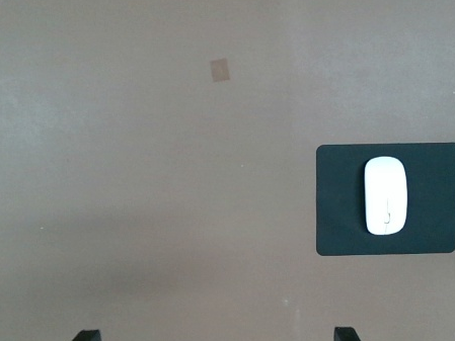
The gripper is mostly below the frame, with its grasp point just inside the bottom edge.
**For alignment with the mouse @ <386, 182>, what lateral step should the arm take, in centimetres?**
20.8 right

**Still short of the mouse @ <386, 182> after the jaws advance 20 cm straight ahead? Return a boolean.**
true

